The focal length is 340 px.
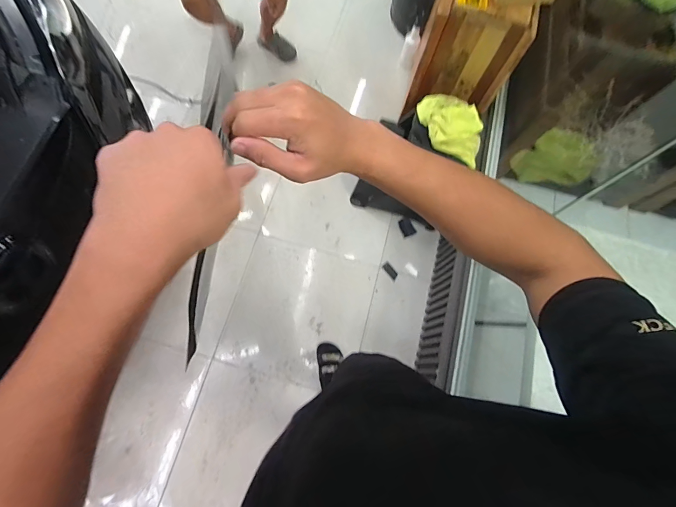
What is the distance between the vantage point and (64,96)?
33.90 inches

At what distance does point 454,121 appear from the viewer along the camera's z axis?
140.4 cm

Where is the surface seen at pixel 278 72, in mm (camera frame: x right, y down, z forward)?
(-349, -1058, 2005)

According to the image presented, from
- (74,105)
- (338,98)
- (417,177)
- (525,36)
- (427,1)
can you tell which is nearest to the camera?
(417,177)

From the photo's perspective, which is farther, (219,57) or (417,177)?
(219,57)

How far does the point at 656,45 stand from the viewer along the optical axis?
3.928 ft

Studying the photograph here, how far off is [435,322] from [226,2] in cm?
180.3

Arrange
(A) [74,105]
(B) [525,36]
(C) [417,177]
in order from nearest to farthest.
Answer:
(C) [417,177]
(A) [74,105]
(B) [525,36]

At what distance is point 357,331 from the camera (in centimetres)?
151.5

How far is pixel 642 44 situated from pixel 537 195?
754 mm

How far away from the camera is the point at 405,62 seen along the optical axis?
1989mm

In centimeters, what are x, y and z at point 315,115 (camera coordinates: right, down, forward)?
(-2.0, -11.6, 29.2)

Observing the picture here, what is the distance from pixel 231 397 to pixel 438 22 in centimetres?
165.9

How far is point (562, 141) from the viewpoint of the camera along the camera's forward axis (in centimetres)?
141.9

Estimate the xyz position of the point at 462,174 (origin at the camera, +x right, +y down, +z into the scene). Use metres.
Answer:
(0.123, -0.078, 0.347)

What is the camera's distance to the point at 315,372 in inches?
56.80

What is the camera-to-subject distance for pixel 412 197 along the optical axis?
0.359m

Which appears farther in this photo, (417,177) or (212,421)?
(212,421)

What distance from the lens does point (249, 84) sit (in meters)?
2.000

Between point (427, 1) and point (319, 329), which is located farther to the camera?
point (427, 1)

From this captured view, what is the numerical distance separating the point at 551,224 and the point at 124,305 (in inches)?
14.49

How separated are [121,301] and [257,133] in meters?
0.177

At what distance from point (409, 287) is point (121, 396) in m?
1.288
